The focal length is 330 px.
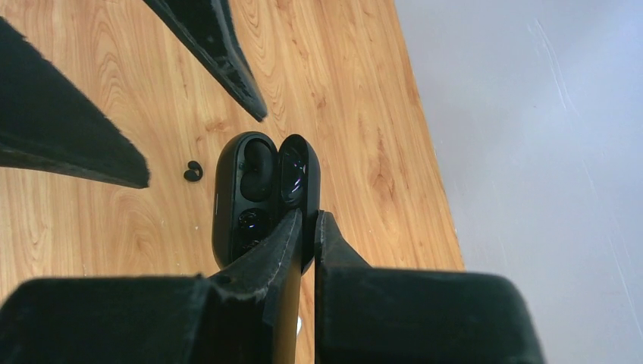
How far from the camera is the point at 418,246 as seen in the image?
57.7 centimetres

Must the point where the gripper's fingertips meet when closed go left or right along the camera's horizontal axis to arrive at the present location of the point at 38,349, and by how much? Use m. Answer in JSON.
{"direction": "left", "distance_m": 0.020}

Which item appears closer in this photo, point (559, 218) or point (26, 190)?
point (26, 190)

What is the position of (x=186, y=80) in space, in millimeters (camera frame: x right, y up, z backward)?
(-180, 136, -441)

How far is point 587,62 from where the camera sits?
16.87 inches

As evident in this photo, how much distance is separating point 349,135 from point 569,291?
0.41 m

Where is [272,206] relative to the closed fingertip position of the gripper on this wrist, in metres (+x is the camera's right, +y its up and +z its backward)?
(-0.014, 0.006, 0.005)

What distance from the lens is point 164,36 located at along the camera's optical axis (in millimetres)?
440

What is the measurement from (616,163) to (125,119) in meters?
0.62

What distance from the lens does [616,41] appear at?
0.40 metres

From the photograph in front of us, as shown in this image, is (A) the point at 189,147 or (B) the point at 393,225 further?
(B) the point at 393,225

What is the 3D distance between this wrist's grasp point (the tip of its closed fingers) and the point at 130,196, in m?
0.31

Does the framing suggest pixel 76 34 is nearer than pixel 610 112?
Yes

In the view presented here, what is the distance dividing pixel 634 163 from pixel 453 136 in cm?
25.9

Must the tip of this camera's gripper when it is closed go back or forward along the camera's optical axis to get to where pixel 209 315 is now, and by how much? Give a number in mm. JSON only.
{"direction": "back", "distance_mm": 115}

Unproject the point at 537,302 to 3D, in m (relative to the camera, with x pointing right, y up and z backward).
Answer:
(0.352, -0.195, -0.516)

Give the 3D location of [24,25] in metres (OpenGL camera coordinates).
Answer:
(-0.331, 0.175, -0.365)

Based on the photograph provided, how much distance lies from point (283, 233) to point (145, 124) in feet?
1.20

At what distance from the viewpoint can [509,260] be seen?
0.55m

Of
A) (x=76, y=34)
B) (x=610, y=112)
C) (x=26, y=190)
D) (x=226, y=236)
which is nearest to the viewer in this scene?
(x=226, y=236)

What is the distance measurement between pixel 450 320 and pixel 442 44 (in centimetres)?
67.7

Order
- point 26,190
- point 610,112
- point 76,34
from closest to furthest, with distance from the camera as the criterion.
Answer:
point 26,190 → point 76,34 → point 610,112

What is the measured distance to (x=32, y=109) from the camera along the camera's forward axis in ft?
0.28

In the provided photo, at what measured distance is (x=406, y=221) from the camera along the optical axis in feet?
1.89

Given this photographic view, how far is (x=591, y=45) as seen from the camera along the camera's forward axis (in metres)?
0.42

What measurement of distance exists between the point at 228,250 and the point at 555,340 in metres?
0.59

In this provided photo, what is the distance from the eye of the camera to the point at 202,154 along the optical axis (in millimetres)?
430
